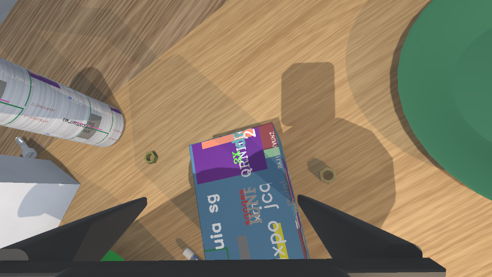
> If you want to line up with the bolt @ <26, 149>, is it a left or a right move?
Should be left.
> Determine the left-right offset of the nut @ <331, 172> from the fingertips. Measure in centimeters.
Roughly 9.3 centimeters right for the nut @ <331, 172>.
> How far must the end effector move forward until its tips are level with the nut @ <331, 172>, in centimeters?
That'd be 4.7 centimeters.
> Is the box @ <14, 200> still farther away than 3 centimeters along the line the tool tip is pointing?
yes
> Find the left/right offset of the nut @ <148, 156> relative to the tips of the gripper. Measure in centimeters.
My estimate is 9.2 centimeters left.
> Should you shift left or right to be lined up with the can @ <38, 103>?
Left!
